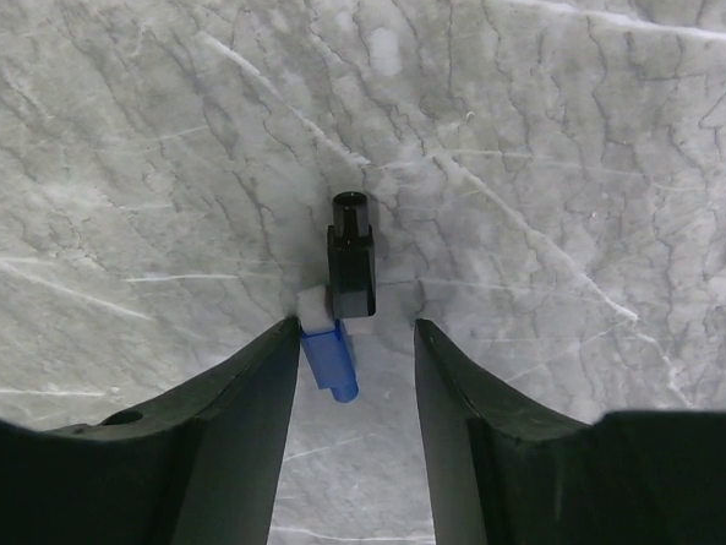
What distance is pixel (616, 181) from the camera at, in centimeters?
12.8

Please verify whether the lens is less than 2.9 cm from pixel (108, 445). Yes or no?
no

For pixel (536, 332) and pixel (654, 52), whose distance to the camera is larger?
pixel (536, 332)

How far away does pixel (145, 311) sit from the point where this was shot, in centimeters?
14.5

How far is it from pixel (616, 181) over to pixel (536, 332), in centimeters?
5.5

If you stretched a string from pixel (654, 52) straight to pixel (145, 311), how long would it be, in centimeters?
15.1

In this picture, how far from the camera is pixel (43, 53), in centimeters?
10.3

